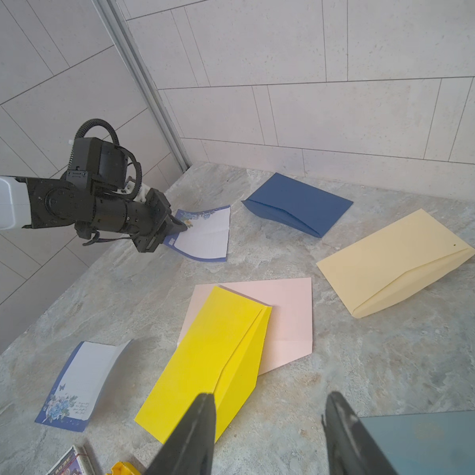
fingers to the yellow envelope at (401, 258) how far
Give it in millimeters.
417 millimeters
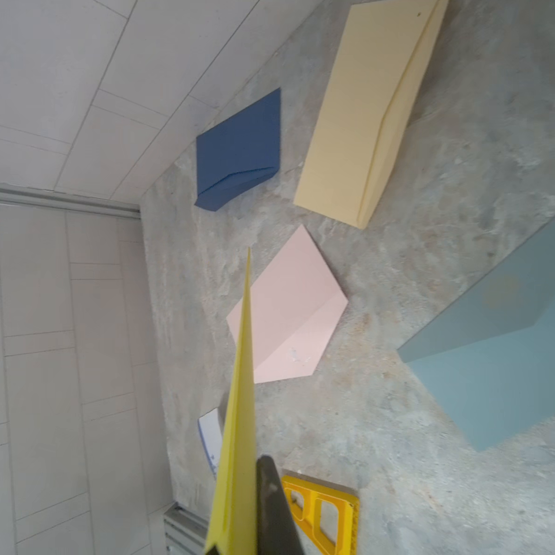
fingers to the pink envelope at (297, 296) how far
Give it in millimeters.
372 millimeters
